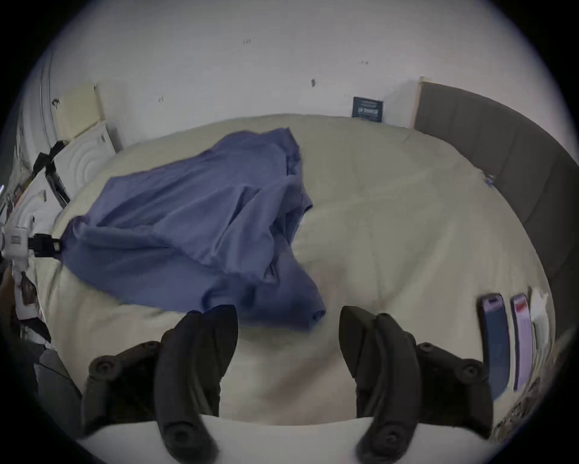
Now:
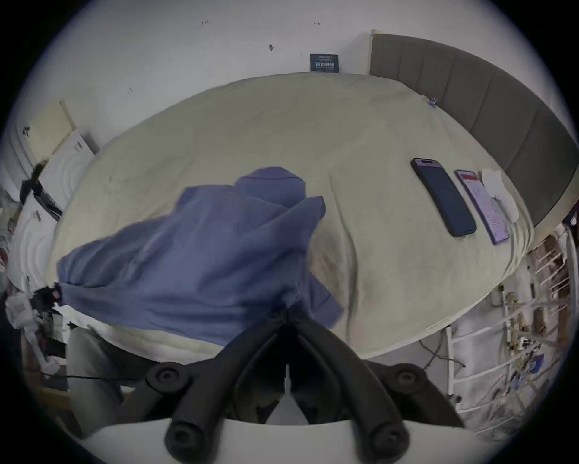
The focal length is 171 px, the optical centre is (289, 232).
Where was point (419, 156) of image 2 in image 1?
[485, 289]
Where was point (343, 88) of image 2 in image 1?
[397, 150]
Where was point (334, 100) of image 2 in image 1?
[390, 171]
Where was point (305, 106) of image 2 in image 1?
[352, 176]
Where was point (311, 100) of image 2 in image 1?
[360, 166]
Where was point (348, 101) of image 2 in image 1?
[407, 174]
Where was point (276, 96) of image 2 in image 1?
[313, 146]
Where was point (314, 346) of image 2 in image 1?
on the gripper
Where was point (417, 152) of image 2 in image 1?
[483, 281]
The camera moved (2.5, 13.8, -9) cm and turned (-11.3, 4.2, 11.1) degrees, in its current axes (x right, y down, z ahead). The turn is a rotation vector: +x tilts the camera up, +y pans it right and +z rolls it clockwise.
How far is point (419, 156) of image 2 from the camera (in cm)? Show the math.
In image 1: (485, 289)
Lens distortion: too large to triangulate
Estimated depth ≈ 23.3 cm
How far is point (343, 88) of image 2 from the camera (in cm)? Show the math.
In image 1: (397, 150)
Lens distortion: too large to triangulate
Estimated depth ≈ 40.5 cm
